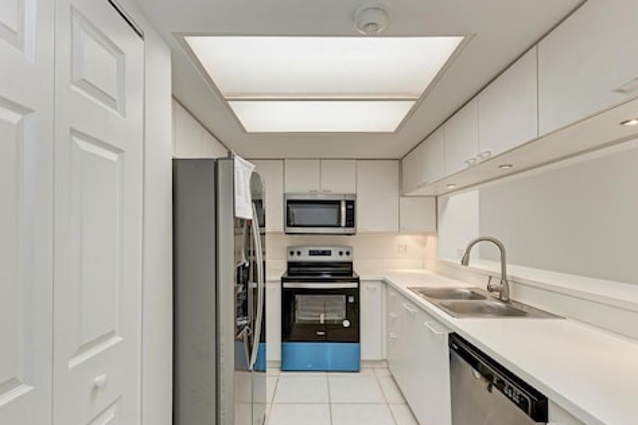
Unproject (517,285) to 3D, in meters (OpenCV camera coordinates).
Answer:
(1.21, 0.45, 2.15)

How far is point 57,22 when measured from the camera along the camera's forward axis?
0.87 metres

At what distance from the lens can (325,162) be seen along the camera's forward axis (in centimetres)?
371

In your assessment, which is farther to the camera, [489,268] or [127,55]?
[489,268]

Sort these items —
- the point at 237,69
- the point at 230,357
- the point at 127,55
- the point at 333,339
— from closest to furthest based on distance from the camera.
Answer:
the point at 127,55 → the point at 230,357 → the point at 237,69 → the point at 333,339

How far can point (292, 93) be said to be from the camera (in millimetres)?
2100

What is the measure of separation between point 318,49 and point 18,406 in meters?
1.63

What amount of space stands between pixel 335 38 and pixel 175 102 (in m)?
1.08

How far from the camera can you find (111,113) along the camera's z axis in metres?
1.08

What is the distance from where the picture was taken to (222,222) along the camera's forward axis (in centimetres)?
151

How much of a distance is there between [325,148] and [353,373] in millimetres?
2140

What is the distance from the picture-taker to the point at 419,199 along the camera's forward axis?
379cm

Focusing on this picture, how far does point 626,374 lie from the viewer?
3.53 feet

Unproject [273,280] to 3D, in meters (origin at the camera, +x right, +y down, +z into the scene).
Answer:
(-0.44, 0.67, 3.36)

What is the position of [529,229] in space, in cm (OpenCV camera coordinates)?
(138, 12, 233)

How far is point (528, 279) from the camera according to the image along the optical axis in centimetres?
204

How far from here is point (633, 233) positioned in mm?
1599

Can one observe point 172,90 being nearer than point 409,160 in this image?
Yes

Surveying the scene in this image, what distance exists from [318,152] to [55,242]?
2.79 m

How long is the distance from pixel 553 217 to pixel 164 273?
2.14 m

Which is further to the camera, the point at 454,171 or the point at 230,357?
the point at 454,171

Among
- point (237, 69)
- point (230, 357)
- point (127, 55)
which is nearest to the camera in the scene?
point (127, 55)

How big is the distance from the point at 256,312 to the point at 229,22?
1.41 m
